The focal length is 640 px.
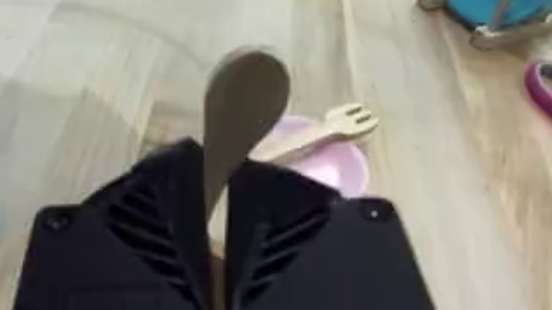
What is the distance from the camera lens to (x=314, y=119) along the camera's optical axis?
435 mm

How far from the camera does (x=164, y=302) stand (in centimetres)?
11.9

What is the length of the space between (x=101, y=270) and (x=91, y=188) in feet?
0.731

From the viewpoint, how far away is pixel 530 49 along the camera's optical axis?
59.4 cm

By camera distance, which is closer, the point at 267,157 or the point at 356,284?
the point at 356,284

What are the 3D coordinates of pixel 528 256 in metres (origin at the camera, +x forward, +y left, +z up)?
(0.391, -0.144, -0.058)

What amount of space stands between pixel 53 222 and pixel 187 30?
35.8cm

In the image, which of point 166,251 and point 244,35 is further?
point 244,35

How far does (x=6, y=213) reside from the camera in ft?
1.021

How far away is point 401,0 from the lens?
1.992 ft

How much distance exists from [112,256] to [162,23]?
37.2 cm

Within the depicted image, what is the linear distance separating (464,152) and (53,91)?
0.277 meters

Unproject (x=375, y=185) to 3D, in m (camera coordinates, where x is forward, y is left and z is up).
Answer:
(0.401, -0.060, -0.018)

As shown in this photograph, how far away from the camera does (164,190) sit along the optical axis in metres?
0.155

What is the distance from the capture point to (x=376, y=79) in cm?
49.3

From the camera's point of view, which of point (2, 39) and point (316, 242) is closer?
point (316, 242)

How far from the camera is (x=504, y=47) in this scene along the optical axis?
1.910 feet

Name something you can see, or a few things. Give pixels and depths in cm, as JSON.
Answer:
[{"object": "pink plate", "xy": [336, 168], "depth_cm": 39.5}, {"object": "spoon", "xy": [235, 140], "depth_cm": 21.0}, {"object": "fork", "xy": [323, 129], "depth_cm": 40.0}]
